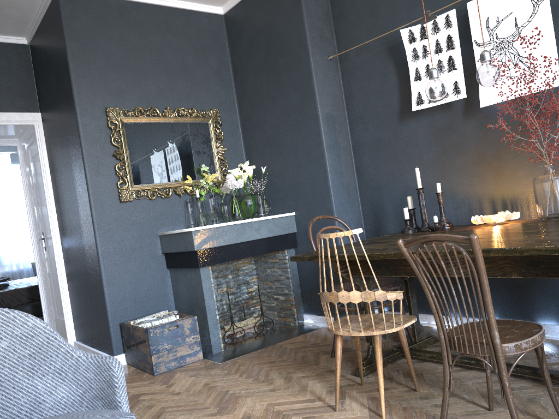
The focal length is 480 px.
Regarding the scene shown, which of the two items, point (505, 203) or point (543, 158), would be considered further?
point (505, 203)

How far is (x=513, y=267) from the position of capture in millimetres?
1984

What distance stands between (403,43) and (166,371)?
2.85 metres

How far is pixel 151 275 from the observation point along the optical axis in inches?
157

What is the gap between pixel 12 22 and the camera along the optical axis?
426 cm

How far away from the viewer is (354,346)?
10.9 feet

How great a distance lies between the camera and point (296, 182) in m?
4.09

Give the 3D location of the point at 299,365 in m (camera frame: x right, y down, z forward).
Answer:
(0.13, 0.94, 3.09)

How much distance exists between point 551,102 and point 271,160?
2.30 m

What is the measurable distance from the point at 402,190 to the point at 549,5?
4.86 feet

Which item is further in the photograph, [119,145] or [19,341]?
[119,145]

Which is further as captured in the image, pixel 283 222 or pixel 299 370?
pixel 283 222

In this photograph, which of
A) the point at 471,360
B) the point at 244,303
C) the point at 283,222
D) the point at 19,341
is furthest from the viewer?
the point at 244,303

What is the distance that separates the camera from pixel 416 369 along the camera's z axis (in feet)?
8.83

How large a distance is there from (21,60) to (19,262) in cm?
496

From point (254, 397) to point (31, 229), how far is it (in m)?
3.85

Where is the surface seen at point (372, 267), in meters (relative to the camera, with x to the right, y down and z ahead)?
(0.50, 0.27, 2.59)

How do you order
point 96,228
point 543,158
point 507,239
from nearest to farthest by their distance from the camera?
1. point 507,239
2. point 543,158
3. point 96,228

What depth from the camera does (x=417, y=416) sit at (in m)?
2.12

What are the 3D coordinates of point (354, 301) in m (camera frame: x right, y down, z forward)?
(0.34, 0.39, 2.21)

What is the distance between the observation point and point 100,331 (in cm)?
394

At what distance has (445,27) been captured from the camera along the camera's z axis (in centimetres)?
307

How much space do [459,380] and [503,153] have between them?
1.41 m
